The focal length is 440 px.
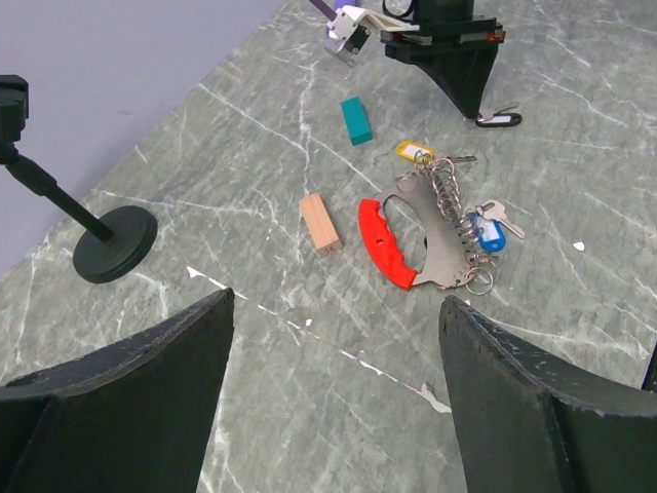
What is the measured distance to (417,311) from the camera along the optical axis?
37.8cm

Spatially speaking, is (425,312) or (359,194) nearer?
(425,312)

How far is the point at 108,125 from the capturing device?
0.67m

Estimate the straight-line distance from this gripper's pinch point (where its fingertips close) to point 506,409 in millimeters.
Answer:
75

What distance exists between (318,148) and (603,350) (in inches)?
14.76

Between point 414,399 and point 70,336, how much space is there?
39.3cm

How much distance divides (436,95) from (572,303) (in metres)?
0.31

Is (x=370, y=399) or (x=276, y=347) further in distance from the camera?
(x=276, y=347)

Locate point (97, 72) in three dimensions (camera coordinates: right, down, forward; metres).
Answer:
(-0.321, -0.242, 0.633)

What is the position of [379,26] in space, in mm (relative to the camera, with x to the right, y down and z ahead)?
(46, -195, 390)

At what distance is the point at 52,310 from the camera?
54.3cm

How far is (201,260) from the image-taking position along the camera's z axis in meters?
0.51

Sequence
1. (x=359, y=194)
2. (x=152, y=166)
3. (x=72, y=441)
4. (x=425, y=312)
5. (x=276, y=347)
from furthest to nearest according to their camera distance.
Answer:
1. (x=152, y=166)
2. (x=359, y=194)
3. (x=276, y=347)
4. (x=425, y=312)
5. (x=72, y=441)

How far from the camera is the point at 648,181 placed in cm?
37.2

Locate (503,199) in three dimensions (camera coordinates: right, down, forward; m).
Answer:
(0.167, -0.044, 0.413)

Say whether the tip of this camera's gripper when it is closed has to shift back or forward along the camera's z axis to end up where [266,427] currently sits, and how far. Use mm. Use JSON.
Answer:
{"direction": "forward", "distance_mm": 217}

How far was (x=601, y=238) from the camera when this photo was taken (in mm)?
357

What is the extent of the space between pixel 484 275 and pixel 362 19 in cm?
24.6

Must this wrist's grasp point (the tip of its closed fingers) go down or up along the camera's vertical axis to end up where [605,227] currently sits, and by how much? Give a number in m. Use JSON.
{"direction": "up", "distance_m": 0.035}

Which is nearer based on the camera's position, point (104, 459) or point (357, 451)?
point (104, 459)

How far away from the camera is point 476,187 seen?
0.43m

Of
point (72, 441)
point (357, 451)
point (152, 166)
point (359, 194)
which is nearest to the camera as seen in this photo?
point (72, 441)

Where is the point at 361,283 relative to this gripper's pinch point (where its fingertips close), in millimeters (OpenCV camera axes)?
(29, 17, 266)

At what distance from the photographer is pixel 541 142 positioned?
0.44 m

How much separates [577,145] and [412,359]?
0.879 feet

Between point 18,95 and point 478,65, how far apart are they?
17.00 inches

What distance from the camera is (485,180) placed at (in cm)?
43.3
